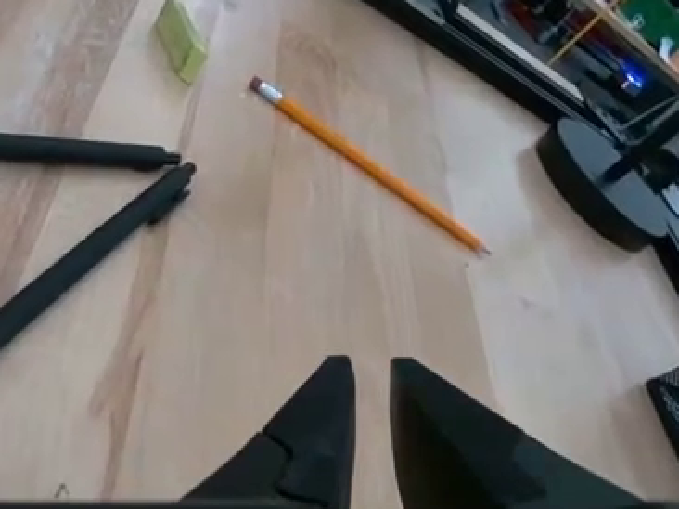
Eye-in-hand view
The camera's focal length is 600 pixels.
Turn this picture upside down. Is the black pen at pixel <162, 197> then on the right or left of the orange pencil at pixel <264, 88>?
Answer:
Right
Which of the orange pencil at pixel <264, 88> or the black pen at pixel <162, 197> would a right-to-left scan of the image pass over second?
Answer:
The black pen
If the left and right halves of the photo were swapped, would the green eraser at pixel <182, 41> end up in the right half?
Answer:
Yes
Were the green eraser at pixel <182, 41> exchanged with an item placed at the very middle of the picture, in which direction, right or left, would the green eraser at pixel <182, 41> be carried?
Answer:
Right
